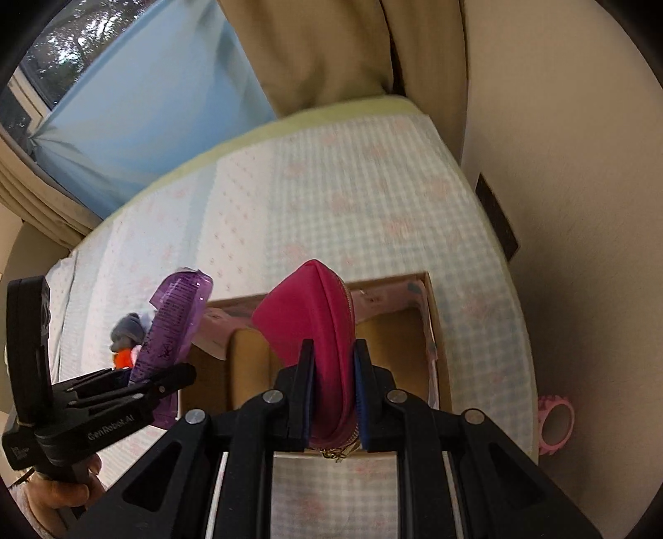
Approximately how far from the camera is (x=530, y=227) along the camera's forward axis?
16.05 inches

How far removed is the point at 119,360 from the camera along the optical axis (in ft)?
1.229

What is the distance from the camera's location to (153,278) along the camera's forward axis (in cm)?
50.3

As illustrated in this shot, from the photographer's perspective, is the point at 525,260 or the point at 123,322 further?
the point at 525,260

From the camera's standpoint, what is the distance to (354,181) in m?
0.437

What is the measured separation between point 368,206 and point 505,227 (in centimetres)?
39.4

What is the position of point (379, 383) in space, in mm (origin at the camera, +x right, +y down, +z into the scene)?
(17, 37, 86)

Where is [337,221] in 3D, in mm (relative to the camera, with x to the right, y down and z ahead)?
(9, -99, 411)

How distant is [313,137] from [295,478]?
2.142 feet

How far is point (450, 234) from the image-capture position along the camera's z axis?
348mm

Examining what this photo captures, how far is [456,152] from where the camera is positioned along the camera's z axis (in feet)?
2.180

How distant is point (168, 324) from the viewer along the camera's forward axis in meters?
0.164

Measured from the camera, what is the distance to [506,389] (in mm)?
243

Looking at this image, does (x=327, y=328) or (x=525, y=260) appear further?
(x=525, y=260)

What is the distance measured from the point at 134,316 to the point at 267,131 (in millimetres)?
579

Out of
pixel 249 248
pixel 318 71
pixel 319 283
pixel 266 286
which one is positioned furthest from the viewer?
pixel 318 71

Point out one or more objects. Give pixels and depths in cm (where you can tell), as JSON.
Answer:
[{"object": "blue drape", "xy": [136, 108]}, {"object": "bed", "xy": [373, 199], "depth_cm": 40.9}, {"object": "window", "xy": [79, 38]}, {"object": "cream wall", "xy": [581, 208]}]

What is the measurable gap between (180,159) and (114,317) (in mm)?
708
